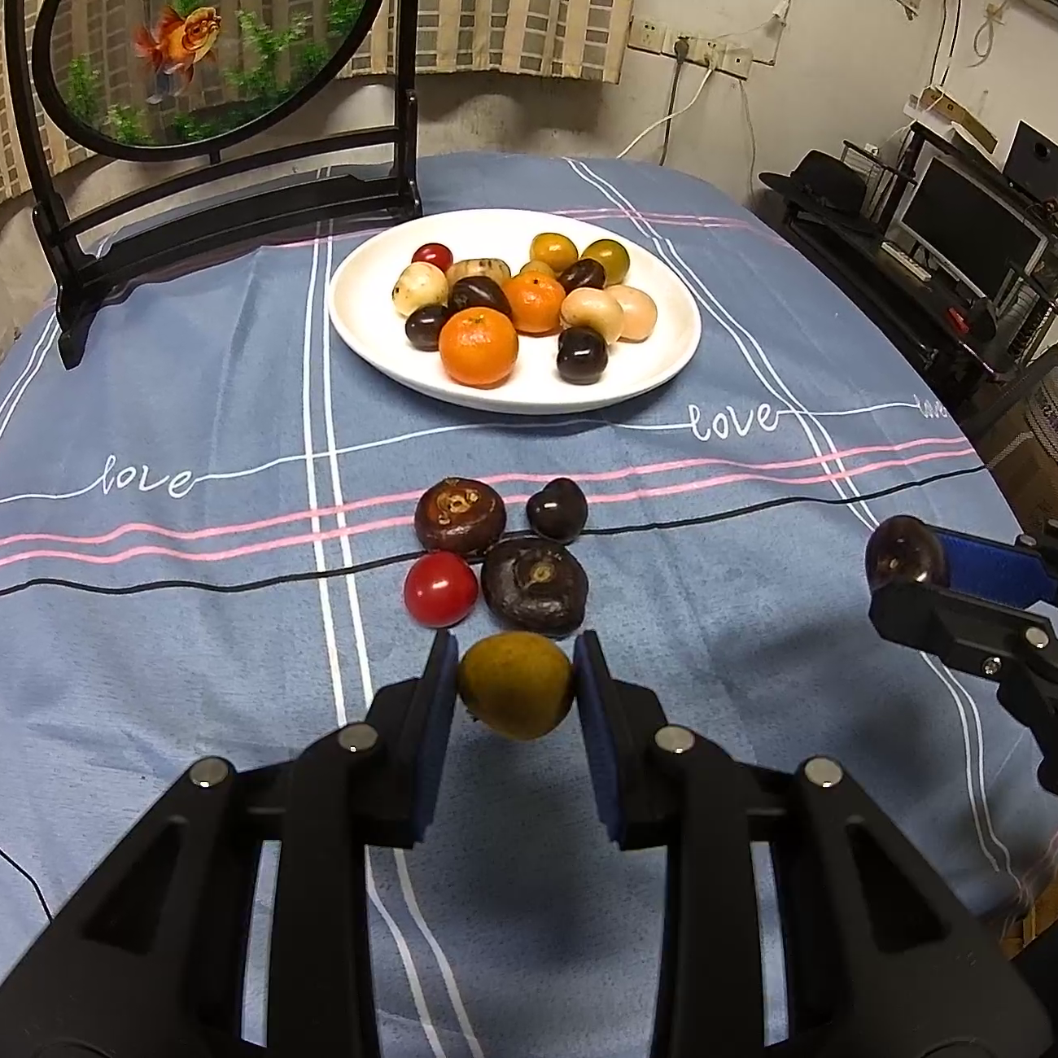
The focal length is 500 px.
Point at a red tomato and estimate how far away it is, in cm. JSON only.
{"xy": [441, 588], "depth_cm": 20.1}
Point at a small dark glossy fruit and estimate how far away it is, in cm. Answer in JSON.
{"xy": [555, 509], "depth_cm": 23.1}
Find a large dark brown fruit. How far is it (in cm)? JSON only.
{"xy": [535, 584], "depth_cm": 20.8}
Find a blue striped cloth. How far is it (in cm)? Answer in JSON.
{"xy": [148, 652], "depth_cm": 18.5}
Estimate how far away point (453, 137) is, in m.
0.85
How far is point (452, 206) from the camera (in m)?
0.43
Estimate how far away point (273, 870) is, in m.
0.12
